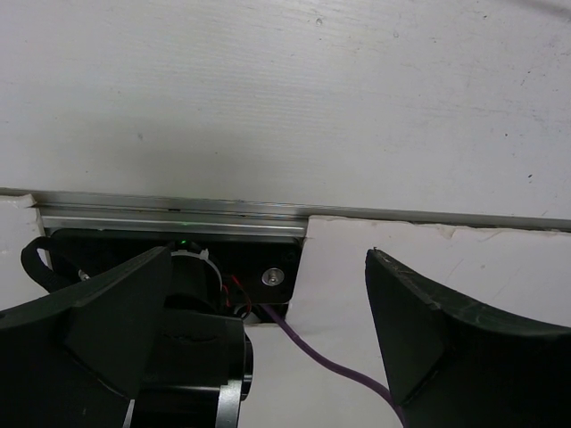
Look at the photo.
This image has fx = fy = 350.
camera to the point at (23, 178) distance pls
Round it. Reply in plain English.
The depth of the point at (23, 178) is 24 centimeters.
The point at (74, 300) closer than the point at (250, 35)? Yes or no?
Yes
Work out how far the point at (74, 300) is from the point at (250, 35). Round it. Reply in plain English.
Between the point at (74, 300) and the point at (250, 35), the distance is 19 centimeters.
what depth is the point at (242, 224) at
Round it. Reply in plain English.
The range from the camera to the point at (242, 224) is 29 centimeters.
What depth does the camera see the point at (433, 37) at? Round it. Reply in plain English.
The distance between the lens and the point at (433, 37) is 24 centimeters.
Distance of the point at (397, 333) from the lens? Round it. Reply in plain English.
Seen from the camera, the point at (397, 333) lies at a depth of 11 centimeters.
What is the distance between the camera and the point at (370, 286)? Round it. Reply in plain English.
The point at (370, 286) is at a depth of 14 centimeters.
